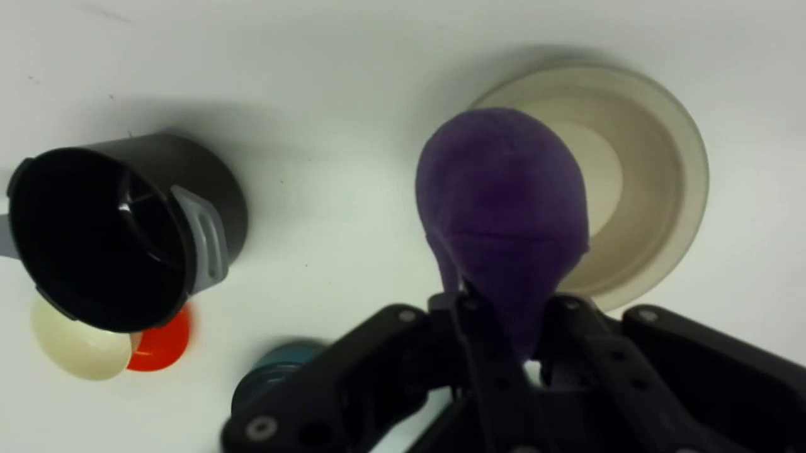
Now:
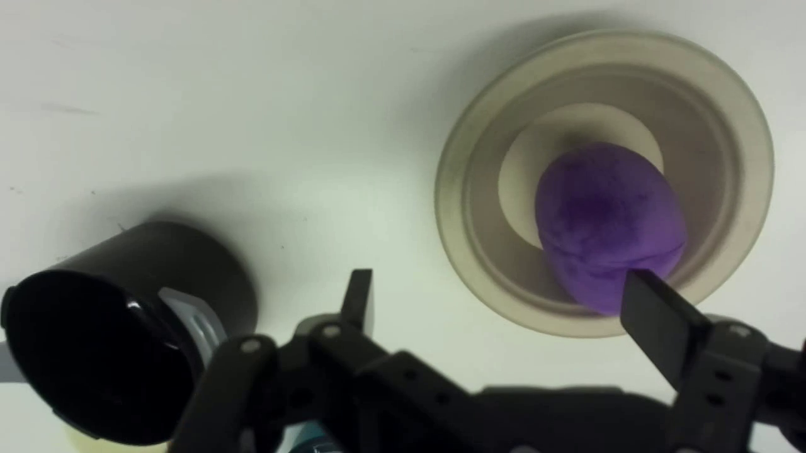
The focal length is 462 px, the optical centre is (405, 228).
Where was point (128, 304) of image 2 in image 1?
[120, 207]
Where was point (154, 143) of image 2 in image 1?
[186, 64]
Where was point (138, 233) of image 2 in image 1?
[153, 140]
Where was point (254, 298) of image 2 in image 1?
[246, 224]
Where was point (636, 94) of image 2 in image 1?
[613, 119]
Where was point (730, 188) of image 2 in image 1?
[669, 213]
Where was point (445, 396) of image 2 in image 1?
on the gripper
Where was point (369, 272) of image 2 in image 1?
moved
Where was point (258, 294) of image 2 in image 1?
[250, 221]
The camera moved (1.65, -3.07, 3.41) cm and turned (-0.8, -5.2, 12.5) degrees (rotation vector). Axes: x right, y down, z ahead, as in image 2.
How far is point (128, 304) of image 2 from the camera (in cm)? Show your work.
In image 1: (120, 207)
Lens distortion: small
With the camera's turn undone = (120, 207) rotated by (0.8, 5.2, -12.5) degrees = (176, 256)
Parallax in x = 176 - 128 = 48 px
Pixels from centre = 176 - 405 = -229 px
Depth = (focal length · move right - pixels from centre · move ahead) / parallax = (462 · 1.65 - (-229) · 3.41) / 48 = (762.3 - (-780.89)) / 48 = 1543.19 / 48 = 32.1 cm
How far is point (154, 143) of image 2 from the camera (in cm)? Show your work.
In image 1: (186, 64)
Lens distortion: small
With the camera's turn undone = (186, 64) rotated by (0.8, 5.2, -12.5) degrees = (205, 109)
Parallax in x = 205 - 154 = 51 px
Pixels from centre = 205 - 405 = -200 px
Depth = (focal length · move right - pixels from centre · move ahead) / parallax = (462 · 1.65 - (-200) · 3.41) / 51 = (762.3 - (-682)) / 51 = 1444.3 / 51 = 28.3 cm
